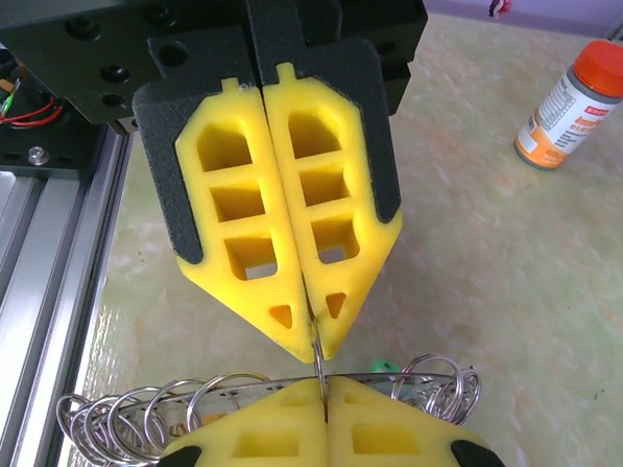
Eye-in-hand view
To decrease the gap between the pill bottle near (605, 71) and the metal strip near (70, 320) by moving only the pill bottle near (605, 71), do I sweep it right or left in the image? left
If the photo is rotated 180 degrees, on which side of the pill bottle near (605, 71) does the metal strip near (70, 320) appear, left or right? right
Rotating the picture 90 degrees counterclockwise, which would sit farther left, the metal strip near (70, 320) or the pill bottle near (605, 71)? the pill bottle
